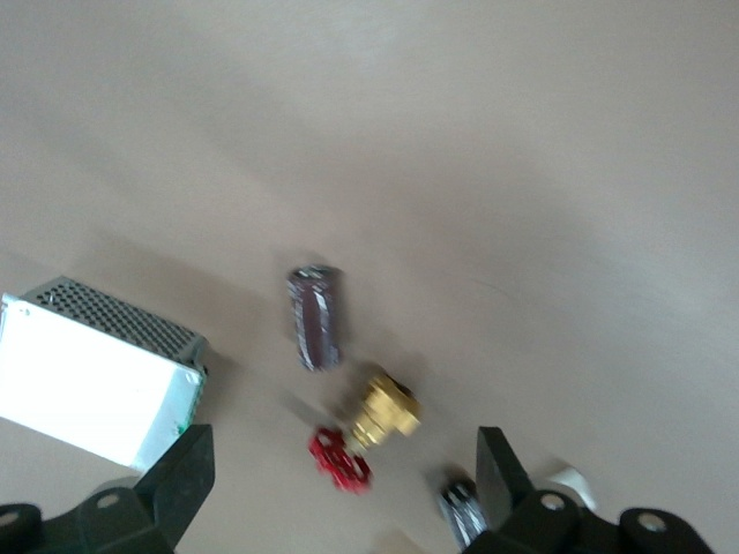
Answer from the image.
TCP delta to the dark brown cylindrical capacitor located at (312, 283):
1 inch to the left, 2 inches up and 4 inches forward
